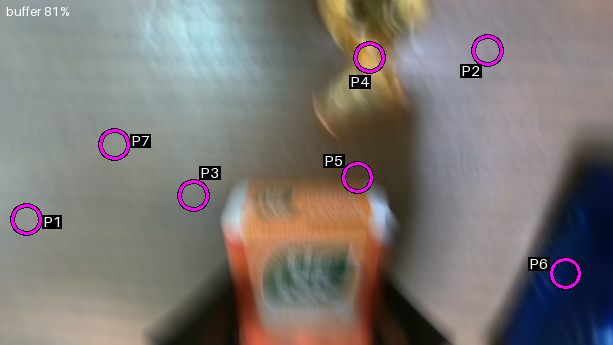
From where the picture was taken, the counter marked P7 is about 7.8 centimetres away.
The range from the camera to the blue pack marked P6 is 8.6 centimetres.
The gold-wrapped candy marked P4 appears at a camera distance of 7.0 centimetres.
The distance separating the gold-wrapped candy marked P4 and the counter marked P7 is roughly 6.6 centimetres.
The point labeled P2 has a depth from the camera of 6.9 centimetres.
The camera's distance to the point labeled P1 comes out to 8.7 centimetres.
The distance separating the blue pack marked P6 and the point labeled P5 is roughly 6.5 centimetres.
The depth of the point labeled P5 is 8.4 centimetres.
